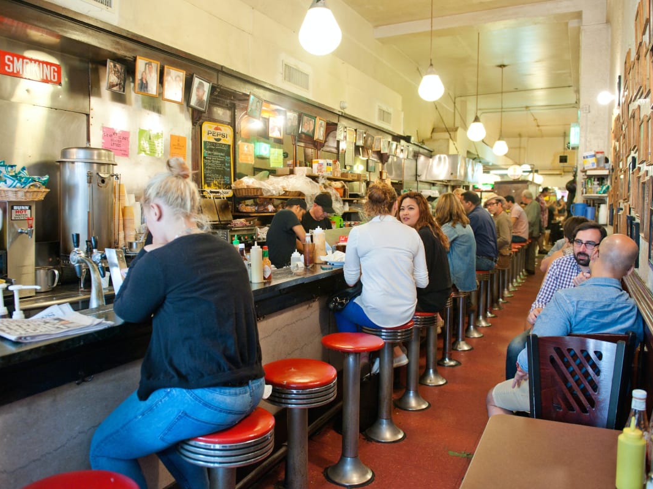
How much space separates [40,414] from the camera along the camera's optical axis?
6.27ft

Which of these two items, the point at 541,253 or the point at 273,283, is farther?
the point at 541,253

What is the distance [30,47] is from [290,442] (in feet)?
11.0

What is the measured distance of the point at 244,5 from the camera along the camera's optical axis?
594 cm

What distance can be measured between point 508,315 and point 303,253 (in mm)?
4660

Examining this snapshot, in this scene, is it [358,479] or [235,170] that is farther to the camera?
[235,170]

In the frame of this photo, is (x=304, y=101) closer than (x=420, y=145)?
Yes

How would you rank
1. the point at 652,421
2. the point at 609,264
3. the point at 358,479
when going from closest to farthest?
the point at 652,421 → the point at 609,264 → the point at 358,479

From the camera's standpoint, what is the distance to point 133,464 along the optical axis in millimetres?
2008

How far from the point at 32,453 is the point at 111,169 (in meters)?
2.54

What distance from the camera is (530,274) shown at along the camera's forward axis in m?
12.0

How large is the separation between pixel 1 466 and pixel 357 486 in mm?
1832

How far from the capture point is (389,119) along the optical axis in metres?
9.93

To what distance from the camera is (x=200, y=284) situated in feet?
6.18

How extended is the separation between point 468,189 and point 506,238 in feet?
23.0

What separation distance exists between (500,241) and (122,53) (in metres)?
6.14

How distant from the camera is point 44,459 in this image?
6.35 ft

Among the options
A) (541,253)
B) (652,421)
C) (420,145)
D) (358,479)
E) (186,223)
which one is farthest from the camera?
(541,253)

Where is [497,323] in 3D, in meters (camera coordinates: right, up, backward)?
(2.30, -1.07, -7.07)

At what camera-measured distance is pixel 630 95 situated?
12.2ft

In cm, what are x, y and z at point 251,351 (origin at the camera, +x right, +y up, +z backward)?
(-29, -42, -205)

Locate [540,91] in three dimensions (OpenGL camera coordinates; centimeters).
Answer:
(593, 424, -1453)

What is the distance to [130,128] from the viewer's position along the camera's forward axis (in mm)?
4626
